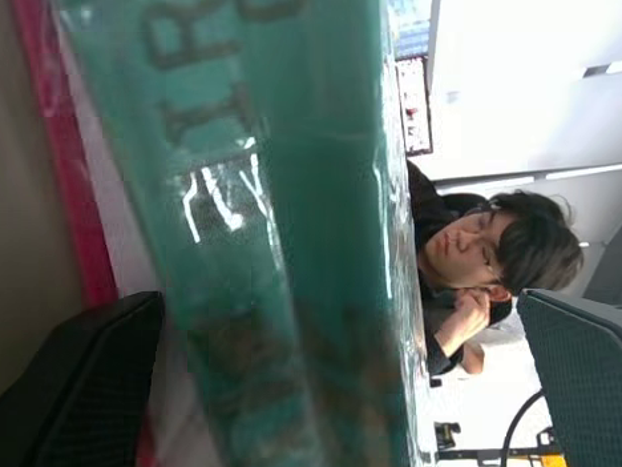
**I want to know how far the spot at <221, 338> is from the spot at <257, 461>. Report lengths in mm.**
22

**Find the distance between the spot at <221, 338> and the camera. Report lengths in mm.**
80

**Guess how far the spot at <600, 465> is from the lens. Report lengths in mm.**
74

**What's the depth of the spot at <213, 120> in this frame? Report lengths in mm.**
71

